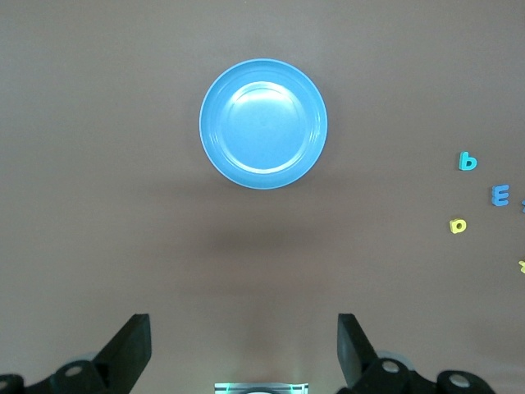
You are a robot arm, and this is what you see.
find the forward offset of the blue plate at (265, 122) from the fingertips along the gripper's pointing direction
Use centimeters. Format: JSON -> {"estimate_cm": 35.7}
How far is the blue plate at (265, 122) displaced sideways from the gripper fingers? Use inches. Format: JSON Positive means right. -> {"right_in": 0.4}
